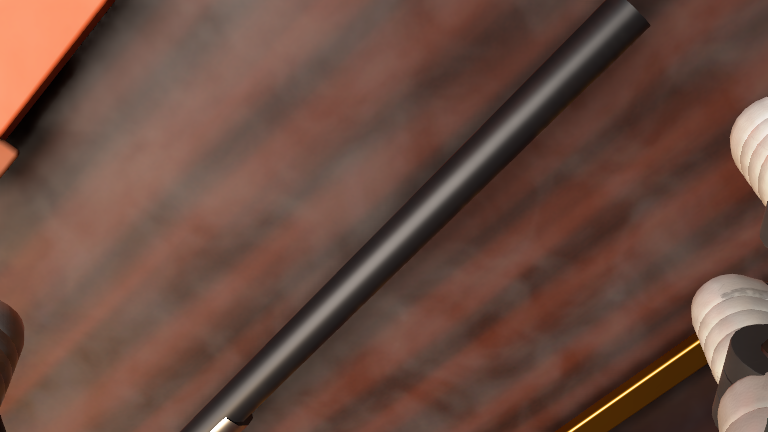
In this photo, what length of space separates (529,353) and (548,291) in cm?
4.3

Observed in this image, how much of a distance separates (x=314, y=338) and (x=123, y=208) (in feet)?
0.379

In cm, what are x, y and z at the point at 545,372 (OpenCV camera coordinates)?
(9.3, 9.0, 42.0)

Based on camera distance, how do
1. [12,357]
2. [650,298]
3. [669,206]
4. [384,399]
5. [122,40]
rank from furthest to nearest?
[384,399]
[650,298]
[669,206]
[122,40]
[12,357]

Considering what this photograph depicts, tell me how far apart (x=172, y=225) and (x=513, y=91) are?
180 millimetres

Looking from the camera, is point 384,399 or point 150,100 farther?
point 384,399

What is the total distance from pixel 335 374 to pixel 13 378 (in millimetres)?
181

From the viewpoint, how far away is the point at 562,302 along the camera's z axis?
1.302 ft

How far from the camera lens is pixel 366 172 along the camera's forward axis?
0.356 metres

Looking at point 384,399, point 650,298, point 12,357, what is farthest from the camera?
point 384,399

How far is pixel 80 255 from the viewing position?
37.3 centimetres

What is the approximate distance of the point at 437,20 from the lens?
0.322 meters

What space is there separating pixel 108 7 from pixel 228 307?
16.4cm

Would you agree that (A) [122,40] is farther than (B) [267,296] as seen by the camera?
No

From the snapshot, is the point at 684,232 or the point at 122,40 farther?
the point at 684,232

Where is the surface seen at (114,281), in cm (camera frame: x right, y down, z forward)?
(-14.1, 3.4, 38.1)

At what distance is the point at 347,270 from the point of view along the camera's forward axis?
1.196 feet

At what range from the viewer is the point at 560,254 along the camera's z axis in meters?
0.382

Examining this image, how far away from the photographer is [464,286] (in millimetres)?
390

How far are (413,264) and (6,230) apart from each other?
0.206 m

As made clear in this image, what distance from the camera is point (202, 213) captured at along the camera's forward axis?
364 mm

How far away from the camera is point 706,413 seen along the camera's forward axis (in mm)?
392

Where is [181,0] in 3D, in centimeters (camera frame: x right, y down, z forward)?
(-8.7, -9.3, 31.4)
